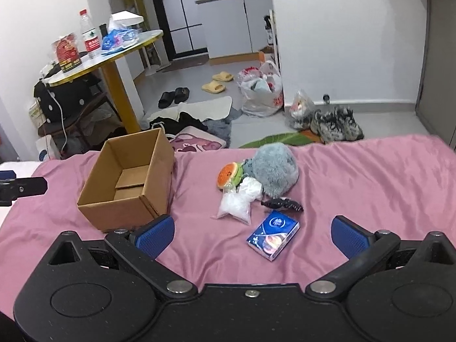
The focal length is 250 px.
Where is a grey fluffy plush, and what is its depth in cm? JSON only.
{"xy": [273, 165], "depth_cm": 41.7}
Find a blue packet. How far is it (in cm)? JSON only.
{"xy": [278, 229], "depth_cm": 36.6}
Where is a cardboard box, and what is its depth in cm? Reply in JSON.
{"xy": [127, 186], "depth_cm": 50.6}
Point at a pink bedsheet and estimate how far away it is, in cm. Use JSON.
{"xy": [409, 184], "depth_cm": 39.0}
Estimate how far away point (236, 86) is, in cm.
196.0
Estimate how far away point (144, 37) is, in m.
0.87
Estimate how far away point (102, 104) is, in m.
1.43
